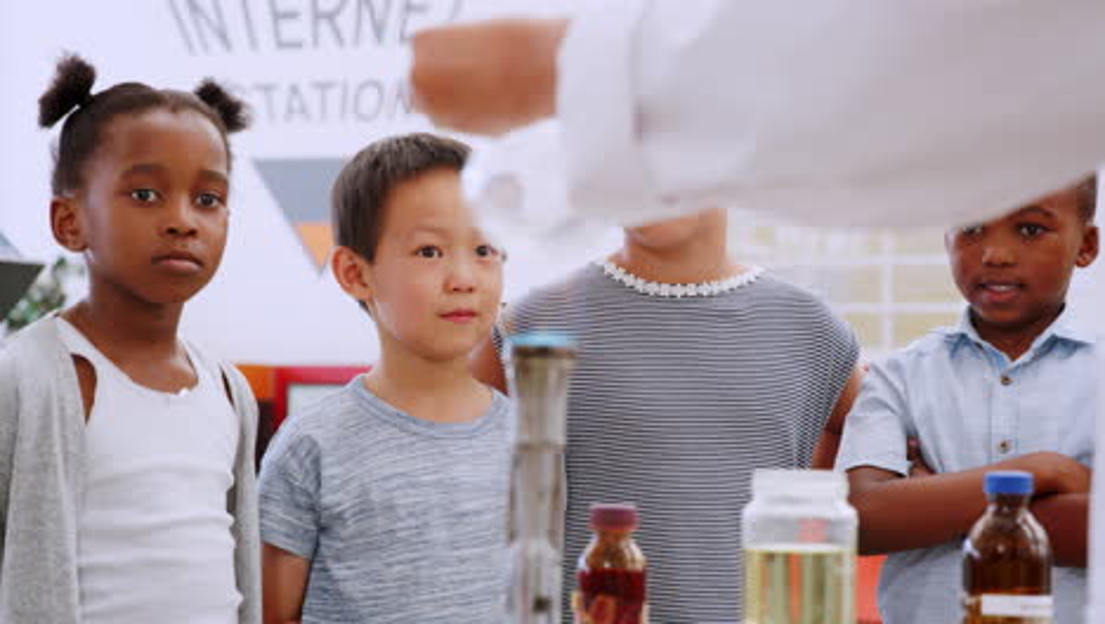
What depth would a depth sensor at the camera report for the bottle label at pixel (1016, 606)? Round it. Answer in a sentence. The bottle label at pixel (1016, 606) sits 5 ft from the camera.
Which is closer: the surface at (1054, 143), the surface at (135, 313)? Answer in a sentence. Comparing the surface at (1054, 143) and the surface at (135, 313), the smaller distance from the camera belongs to the surface at (1054, 143).
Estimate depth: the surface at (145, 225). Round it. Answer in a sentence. In this image, the depth of the surface at (145, 225) is roughly 6 ft.
